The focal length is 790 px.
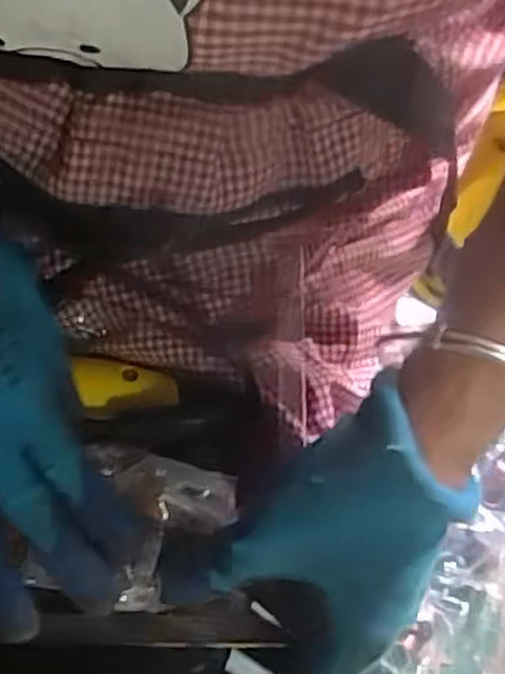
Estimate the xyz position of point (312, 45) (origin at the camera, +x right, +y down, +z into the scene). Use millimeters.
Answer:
(14, -76, 226)

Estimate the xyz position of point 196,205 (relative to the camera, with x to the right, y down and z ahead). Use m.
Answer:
(-0.024, -0.050, 0.318)

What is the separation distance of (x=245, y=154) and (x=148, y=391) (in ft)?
0.357

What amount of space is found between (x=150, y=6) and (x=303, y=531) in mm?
178

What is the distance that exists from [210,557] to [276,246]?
14.1 cm

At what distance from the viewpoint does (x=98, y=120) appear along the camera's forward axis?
29.9cm

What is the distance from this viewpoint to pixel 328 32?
0.222 m

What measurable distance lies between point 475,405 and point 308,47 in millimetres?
131

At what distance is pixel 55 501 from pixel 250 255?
0.141 meters

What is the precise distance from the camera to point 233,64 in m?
0.237

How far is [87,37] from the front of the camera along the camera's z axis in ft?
0.748

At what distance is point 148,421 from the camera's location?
34.8 cm

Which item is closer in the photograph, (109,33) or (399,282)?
(109,33)

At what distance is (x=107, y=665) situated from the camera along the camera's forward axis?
14.29 inches

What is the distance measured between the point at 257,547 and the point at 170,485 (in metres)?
0.045

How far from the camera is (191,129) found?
304 millimetres

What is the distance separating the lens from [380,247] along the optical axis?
44.4cm

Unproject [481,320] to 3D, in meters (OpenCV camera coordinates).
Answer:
(0.080, -0.004, 0.306)

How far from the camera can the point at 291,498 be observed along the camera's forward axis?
29.2cm
